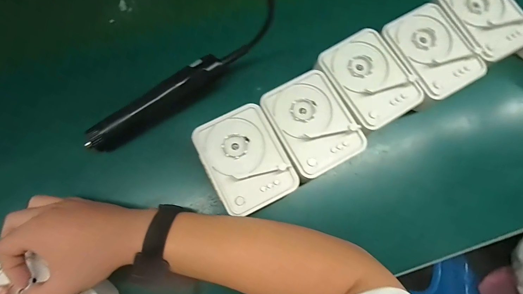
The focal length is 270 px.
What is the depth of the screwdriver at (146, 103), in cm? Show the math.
Opposite edges: (86, 147), (219, 59)
Real size across the line of sight ≈ 21.3 cm
Size in the image = √((219 − 86)² + (147 − 59)²) = 159 px
Distance = focal length × real size / size in the image = 270 × 21.3 / 159 = 36.2 cm
